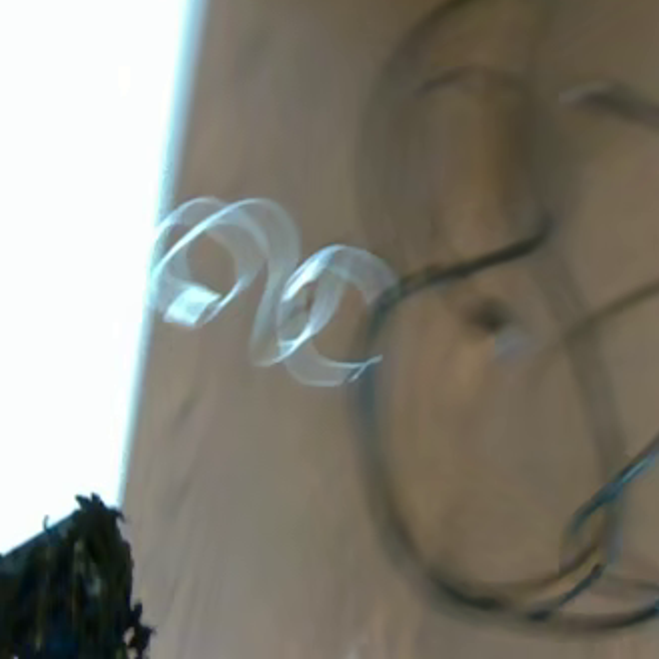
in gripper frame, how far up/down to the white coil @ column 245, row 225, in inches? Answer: You'd move 3.6 in down.
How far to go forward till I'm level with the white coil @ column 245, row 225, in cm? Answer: Roughly 41.4 cm ahead of the tips.
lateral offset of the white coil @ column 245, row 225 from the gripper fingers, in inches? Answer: 5.6 in left, approximately.
